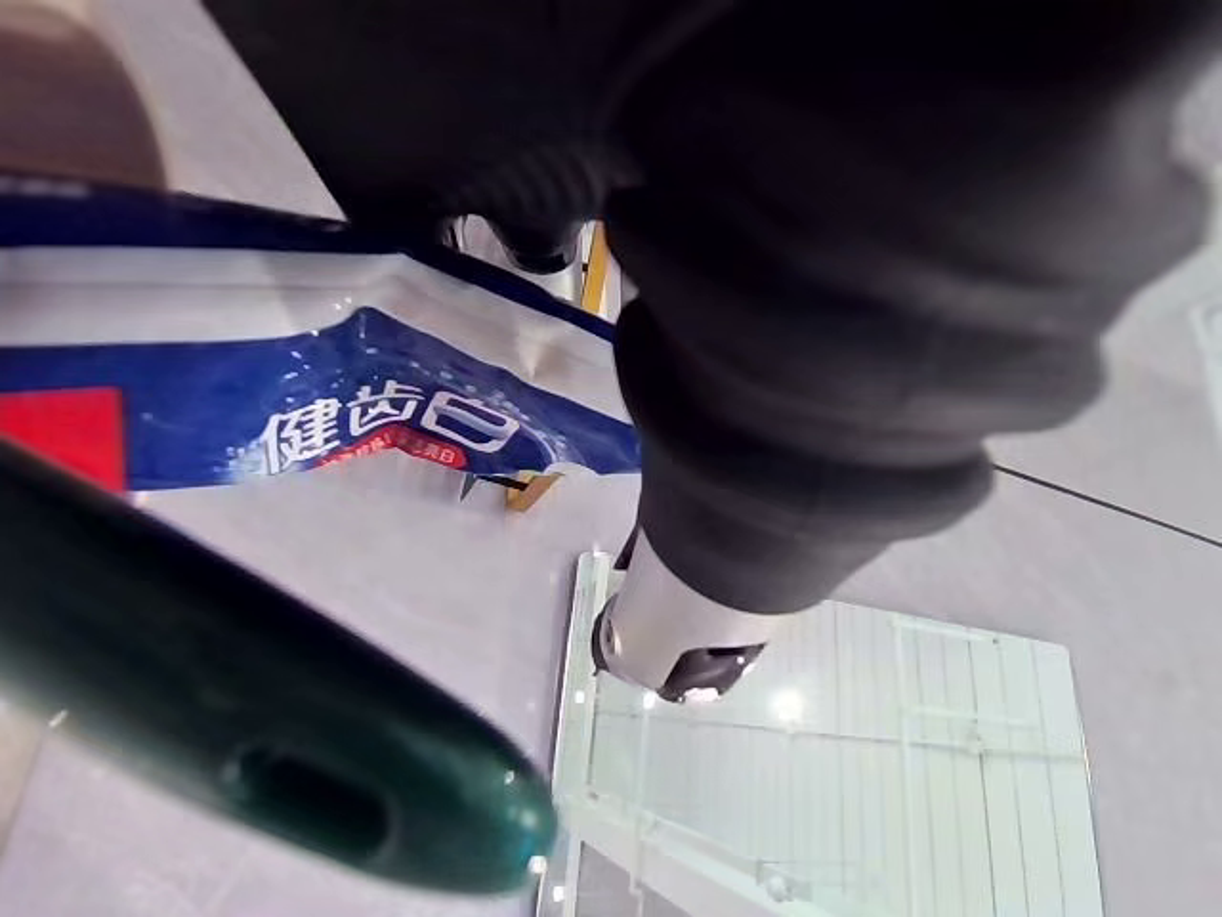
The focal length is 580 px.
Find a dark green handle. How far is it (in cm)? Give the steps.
Location: (230, 757)
Edge pixels: (186, 800), (301, 604)
Apparent span = sqrt((301 - 186)^2 + (800 - 604)^2) = 227 px
Physical span ≈ 2.4 cm
Distance = focal length * physical span / apparent span = 580 * 2.4 / 227 = 6.1 cm
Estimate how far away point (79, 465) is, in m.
0.084
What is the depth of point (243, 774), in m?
0.061
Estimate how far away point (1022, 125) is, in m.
0.044
